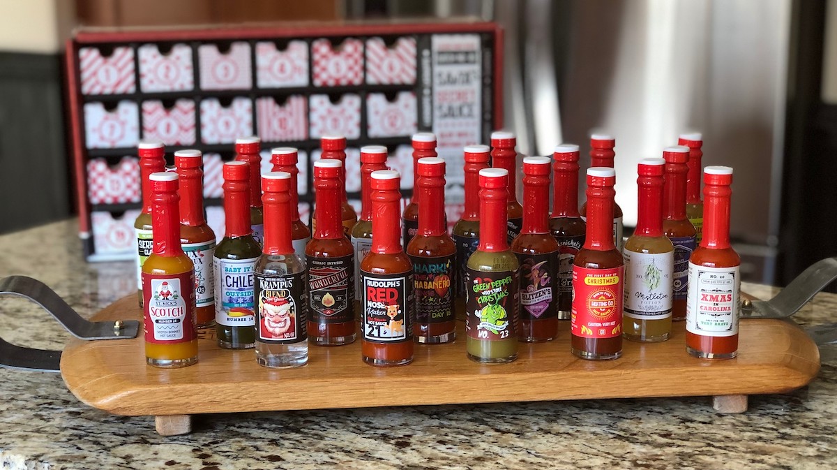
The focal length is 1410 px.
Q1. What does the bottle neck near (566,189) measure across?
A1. 0.016 meters

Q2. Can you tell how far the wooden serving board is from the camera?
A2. 0.844 meters

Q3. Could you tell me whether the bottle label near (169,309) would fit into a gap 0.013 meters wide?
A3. No

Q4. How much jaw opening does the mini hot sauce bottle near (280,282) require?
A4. 0.031 meters

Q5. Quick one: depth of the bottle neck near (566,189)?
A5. 0.933 meters

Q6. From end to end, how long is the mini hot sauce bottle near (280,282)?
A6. 0.118 meters

